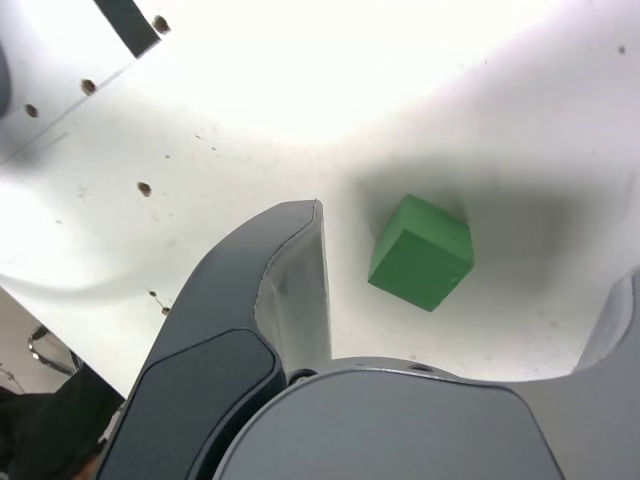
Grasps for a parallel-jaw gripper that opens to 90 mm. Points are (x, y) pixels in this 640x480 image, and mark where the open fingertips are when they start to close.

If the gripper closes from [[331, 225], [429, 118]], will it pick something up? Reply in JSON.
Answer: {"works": false, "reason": "misses"}

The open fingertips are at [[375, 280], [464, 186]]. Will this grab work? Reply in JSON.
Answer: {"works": true}

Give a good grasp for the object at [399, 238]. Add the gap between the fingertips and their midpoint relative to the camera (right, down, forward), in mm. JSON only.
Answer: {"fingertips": [[367, 271], [452, 188]], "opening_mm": 73, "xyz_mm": [51, -4, 223]}

